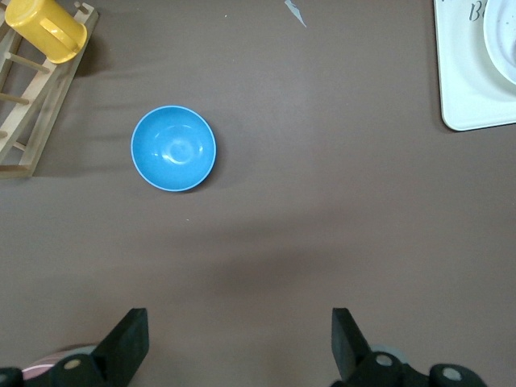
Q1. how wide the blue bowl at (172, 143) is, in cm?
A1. 13.4 cm

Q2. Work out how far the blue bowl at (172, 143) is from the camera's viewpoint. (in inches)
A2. 20.9 in

